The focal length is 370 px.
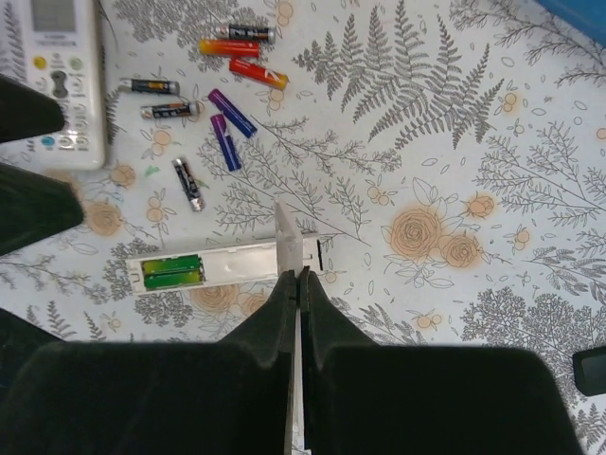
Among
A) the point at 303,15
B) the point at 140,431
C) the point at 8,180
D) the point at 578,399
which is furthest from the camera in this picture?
the point at 578,399

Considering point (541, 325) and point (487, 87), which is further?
point (541, 325)

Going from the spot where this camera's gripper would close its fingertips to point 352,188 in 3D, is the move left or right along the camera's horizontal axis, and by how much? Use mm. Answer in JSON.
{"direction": "right", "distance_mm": 40}

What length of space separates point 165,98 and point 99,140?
0.186ft

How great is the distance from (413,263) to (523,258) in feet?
0.299

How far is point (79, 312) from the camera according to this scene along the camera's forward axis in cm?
31.4

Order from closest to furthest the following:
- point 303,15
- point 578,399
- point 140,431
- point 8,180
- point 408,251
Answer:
point 140,431
point 8,180
point 303,15
point 408,251
point 578,399

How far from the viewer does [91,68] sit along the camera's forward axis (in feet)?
0.841

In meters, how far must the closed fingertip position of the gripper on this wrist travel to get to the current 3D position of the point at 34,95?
0.141

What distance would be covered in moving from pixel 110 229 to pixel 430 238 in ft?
0.853

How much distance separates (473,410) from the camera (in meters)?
0.030

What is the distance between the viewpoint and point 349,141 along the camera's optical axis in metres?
0.287

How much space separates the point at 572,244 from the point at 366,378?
346 mm

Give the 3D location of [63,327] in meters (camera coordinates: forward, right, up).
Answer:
(0.317, -0.206, -0.082)

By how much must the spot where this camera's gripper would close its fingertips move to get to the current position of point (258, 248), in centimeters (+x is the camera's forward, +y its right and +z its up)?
(14.1, -3.4, 0.6)

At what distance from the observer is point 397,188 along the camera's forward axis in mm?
294

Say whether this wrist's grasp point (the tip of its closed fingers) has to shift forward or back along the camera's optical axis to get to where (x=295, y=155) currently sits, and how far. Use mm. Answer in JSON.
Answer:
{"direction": "forward", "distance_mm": 140}

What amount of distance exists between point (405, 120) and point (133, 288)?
0.248 meters

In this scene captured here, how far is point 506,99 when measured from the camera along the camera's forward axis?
0.280 metres

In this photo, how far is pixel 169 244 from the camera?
30.2cm

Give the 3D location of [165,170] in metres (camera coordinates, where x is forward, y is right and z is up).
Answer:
(0.291, -0.108, 0.048)

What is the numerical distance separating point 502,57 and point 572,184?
4.52 inches

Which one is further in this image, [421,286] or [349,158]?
[421,286]

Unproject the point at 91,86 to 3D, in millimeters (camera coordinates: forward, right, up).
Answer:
(258, -149, 102)

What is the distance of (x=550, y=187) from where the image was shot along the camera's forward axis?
29.3cm

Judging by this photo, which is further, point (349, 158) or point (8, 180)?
point (349, 158)

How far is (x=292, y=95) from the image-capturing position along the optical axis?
0.280 m
